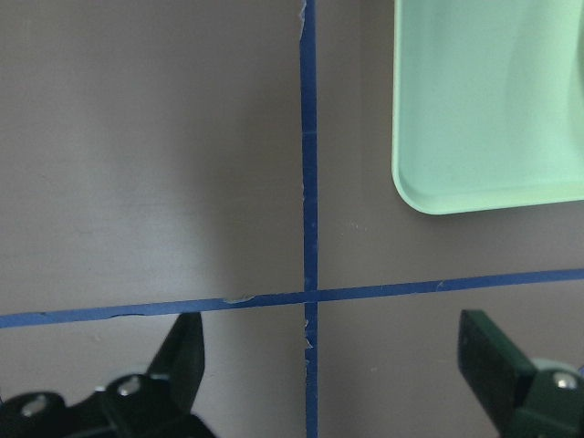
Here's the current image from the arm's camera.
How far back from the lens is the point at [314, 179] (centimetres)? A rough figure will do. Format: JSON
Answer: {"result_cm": 28}
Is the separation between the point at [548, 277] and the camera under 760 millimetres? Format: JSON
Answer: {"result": true}
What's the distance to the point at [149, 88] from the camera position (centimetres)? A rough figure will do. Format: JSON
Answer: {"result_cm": 25}
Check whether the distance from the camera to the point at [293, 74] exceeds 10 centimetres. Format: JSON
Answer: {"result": true}
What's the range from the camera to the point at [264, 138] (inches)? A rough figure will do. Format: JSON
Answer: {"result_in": 11}
